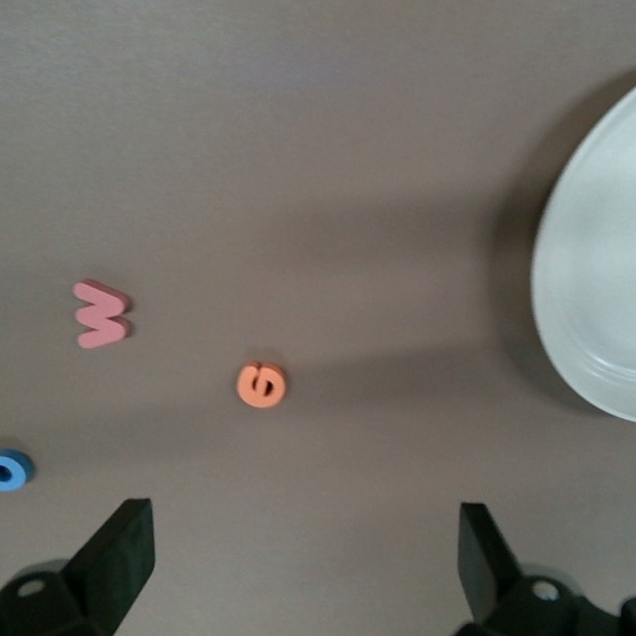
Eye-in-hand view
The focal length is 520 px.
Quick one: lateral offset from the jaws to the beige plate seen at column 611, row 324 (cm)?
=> 16.1 centimeters right.
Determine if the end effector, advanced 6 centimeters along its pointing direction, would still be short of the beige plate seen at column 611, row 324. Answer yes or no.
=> Yes.
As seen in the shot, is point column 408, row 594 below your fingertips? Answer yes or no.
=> Yes.
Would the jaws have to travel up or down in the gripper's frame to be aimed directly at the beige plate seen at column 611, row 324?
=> Up.
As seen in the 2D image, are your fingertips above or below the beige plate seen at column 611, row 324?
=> Below.
